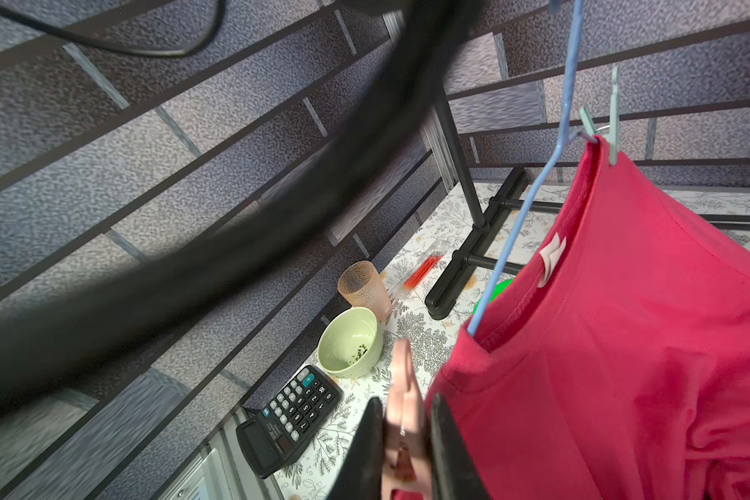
If the robot picked up the beige-pink clothespin at <406, 462>, which horizontal direction would it need to carry it to reach the pink t-shirt at <690, 403>? Format: JSON
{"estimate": "right"}

The beige-pink clothespin at <406, 462> stays put while the pink t-shirt at <690, 403> is moved to it. Is that move closer to the camera or farther from the camera? Format: JSON
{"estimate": "closer"}

